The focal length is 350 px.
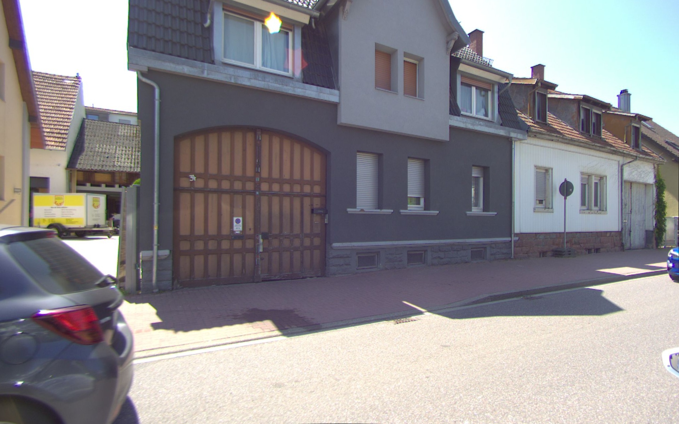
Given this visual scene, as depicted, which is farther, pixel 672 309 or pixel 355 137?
pixel 355 137

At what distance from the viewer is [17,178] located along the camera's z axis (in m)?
12.2

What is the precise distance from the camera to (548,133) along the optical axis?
13.4 m

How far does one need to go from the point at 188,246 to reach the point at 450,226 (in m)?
7.70

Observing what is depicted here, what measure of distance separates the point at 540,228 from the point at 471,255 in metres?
4.00

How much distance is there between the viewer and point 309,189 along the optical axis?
887cm

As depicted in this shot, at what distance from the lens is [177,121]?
7051mm

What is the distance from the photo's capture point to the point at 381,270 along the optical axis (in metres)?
9.38

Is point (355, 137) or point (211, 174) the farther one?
point (355, 137)

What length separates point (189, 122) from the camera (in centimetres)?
717

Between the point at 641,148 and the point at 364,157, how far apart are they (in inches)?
700

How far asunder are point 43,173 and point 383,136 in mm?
19322

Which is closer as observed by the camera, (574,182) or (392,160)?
(392,160)

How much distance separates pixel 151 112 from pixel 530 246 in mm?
13262

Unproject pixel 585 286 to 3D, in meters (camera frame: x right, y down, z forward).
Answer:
(5.69, 1.62, 8.13)

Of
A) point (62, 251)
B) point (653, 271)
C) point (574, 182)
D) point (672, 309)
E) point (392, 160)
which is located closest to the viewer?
point (62, 251)

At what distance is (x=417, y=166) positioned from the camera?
35.3 feet

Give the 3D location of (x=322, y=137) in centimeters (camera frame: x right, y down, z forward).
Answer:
(-49, -184, 872)

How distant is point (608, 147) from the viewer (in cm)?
1589

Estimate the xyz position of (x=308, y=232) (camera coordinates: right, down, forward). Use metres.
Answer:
(-0.87, 0.44, 8.90)

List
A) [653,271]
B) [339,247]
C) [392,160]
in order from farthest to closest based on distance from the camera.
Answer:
[653,271]
[392,160]
[339,247]

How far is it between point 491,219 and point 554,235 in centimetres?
417

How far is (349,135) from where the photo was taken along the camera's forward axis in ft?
30.1
